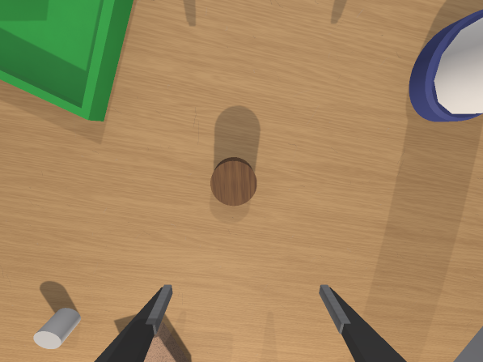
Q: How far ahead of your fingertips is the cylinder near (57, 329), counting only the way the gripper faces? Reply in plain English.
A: Roughly 7.7 centimetres.
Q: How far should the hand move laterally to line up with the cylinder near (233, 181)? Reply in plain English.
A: 1.0 centimetres left or so.
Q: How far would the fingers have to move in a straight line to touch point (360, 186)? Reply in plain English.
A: 18.5 centimetres from the fingertips.
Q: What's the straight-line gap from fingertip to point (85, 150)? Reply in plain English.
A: It measures 22.0 centimetres.
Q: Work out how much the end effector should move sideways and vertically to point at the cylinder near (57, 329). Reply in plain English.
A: Move the gripper 24.9 centimetres left and 14.5 centimetres down.
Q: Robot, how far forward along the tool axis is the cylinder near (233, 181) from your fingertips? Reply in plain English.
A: About 7.7 centimetres.
